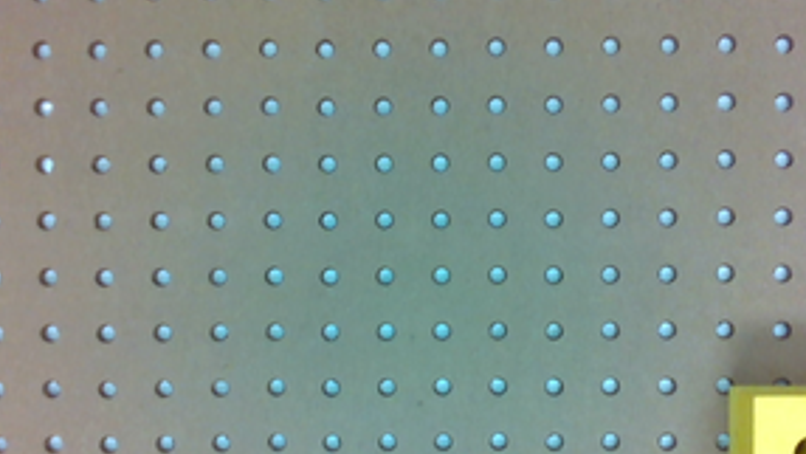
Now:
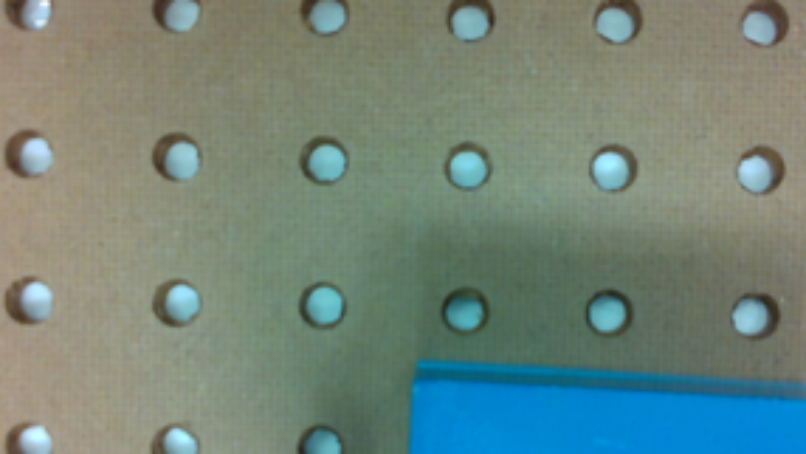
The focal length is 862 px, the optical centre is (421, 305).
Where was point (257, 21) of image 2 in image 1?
[251, 447]
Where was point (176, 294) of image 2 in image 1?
out of view
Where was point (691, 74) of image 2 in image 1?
out of view
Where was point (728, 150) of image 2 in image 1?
out of view
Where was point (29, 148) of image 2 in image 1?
out of view
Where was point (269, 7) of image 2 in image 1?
[255, 441]
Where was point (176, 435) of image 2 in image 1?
out of view
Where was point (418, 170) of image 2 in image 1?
out of view
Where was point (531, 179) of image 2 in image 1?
out of view
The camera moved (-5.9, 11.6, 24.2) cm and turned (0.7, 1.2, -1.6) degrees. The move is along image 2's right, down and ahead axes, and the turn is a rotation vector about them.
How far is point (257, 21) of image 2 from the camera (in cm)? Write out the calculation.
In image 1: (251, 447)
Lens distortion: small
Corrected for the turn = (251, 447) rotated by (-0.7, -1.2, 1.6) degrees = (228, 453)
Parallax in y = 453 - 21 = 432 px
Pixels from centre = 453 - 305 = 148 px
Depth = (focal length × move down - pixels from centre × move ahead) / parallax = (862 × 11.6 - 148 × 24.2) / 432 = (9999.2 - 3581.6) / 432 = 6417.6 / 432 = 14.9 cm
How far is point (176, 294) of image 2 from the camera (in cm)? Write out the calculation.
In image 1: out of view, so can't triangulate
Depth by eye ≈ 15.3 cm
